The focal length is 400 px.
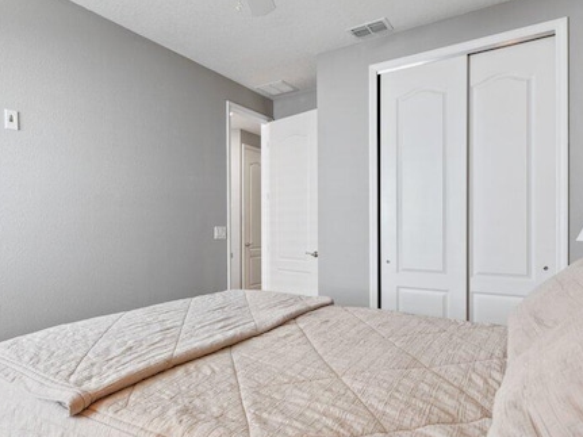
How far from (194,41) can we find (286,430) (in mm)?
2913

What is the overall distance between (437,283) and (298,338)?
1.86 m

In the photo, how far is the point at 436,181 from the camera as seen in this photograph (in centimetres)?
298

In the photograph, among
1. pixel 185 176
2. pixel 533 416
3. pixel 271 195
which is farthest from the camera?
pixel 271 195

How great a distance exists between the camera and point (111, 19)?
2.60 metres

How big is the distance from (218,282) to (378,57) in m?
2.26

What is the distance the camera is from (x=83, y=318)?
2396mm

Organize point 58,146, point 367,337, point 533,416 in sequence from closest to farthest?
point 533,416, point 367,337, point 58,146

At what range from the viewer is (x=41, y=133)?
219cm

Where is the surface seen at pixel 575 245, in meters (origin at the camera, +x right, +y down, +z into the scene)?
(1.64, 0.16, 2.58)

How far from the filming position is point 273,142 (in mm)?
3980

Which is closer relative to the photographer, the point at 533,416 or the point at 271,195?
the point at 533,416

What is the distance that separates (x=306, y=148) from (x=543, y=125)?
5.76 feet

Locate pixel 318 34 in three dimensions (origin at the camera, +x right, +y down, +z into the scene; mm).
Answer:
(180, -1356, 3002)

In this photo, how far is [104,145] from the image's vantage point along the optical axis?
8.41 feet

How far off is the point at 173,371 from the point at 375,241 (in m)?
2.30

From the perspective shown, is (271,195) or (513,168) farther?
(271,195)

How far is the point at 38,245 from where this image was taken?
215 centimetres

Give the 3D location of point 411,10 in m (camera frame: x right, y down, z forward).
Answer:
(0.77, -1.37, 2.76)

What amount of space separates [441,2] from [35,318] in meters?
3.13

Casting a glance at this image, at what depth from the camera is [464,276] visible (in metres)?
2.88

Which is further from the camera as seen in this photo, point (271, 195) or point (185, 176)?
point (271, 195)

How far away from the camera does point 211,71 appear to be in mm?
3557
